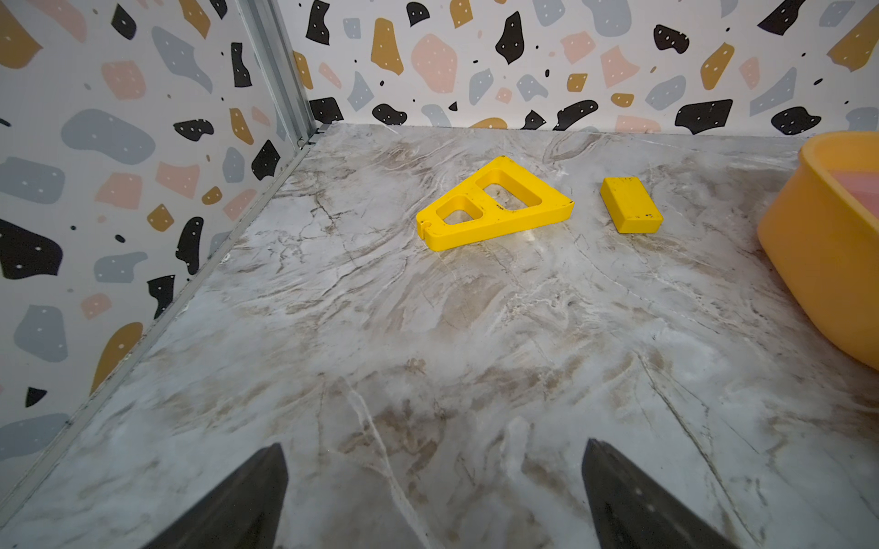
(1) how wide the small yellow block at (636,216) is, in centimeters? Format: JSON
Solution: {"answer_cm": 3.5}
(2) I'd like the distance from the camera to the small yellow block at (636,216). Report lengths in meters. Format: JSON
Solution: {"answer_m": 0.251}
